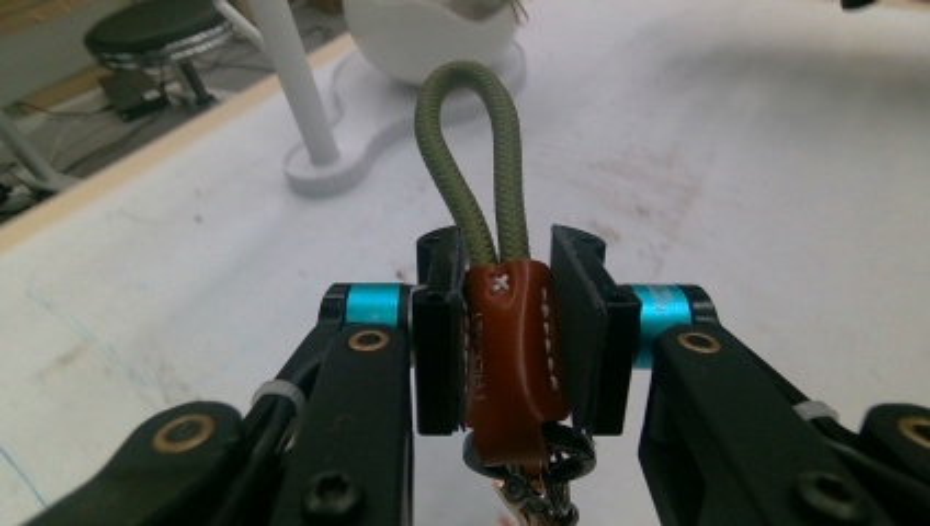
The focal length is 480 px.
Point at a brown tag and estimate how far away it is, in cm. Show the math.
Pixel: (518, 397)
Edge pixels: (497, 265), (524, 463)
Apparent size = √((524 − 497)² + (463 − 265)²) = 200 px
Actual size ≈ 3.8 cm
Distance = focal length × actual size / apparent size = 480 × 3.8 / 200 = 9.1 cm
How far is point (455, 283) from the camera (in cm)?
8.7
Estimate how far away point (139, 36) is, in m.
0.929
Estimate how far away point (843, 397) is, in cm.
19.3
